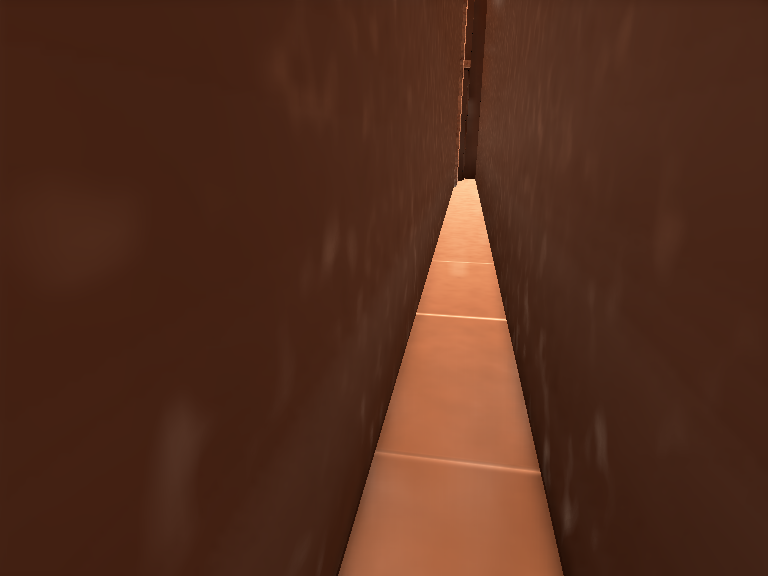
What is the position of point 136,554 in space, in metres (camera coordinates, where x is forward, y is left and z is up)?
(0.169, 0.093, -0.100)

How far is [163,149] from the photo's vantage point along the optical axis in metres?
0.170

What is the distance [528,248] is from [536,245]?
0.314 ft

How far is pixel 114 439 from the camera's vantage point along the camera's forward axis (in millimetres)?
154

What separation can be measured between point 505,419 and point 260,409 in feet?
1.975

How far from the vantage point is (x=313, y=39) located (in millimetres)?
323

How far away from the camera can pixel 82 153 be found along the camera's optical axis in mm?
134

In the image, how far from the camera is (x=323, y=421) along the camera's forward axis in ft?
1.340

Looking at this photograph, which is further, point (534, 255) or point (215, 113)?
point (534, 255)

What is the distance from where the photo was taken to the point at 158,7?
6.41 inches

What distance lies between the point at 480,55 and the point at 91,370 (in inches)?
244.57

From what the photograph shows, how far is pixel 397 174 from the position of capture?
764 millimetres

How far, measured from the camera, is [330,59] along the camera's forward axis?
364 mm

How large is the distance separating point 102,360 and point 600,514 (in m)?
0.419

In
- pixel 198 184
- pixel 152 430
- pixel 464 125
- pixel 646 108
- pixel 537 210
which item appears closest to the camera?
pixel 152 430

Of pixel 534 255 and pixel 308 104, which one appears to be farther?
pixel 534 255

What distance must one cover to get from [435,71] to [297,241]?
4.337 ft

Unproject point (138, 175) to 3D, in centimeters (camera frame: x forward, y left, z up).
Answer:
(15.8, 8.6, 4.0)

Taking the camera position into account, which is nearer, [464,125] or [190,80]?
[190,80]

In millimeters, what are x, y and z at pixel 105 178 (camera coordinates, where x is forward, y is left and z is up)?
(144, 89, 35)

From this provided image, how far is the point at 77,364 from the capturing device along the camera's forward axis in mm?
137

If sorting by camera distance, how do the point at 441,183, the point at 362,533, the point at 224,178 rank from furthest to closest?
1. the point at 441,183
2. the point at 362,533
3. the point at 224,178

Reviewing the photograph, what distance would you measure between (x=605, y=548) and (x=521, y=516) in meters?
0.209
